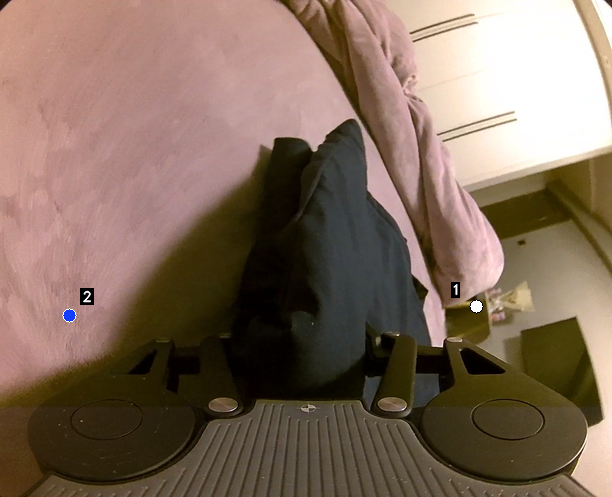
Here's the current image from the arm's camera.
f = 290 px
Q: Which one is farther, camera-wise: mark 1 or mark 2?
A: mark 1
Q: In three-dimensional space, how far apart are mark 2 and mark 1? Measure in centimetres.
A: 247.4 centimeters
